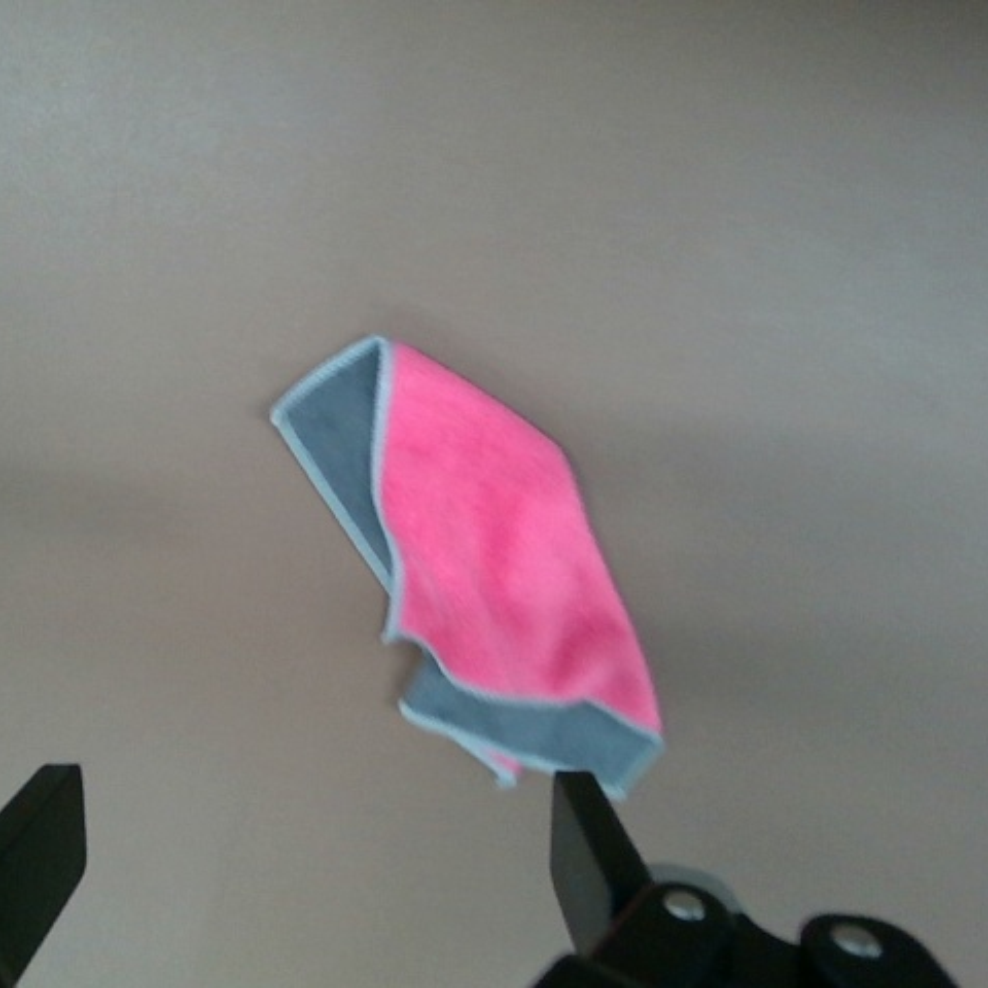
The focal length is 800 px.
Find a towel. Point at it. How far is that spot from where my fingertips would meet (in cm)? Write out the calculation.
Where the fingertips would meet: at (325, 787), depth ≈ 16.4 cm
Towel: at (457, 503), depth ≈ 38.8 cm
Forward = object depth - fingertip depth = 38.8 - 16.4 = 22.4 cm
Right of the fingertips ≈ 5.0 cm
Down from the fingertips ≈ -5.7 cm
Total distance = √(forward² + right² + down²) = √(22.4² + 5.0² + (-5.7)²) = 23.6 cm
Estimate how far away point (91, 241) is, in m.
0.362
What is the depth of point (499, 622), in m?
0.403
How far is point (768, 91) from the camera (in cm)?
33.8
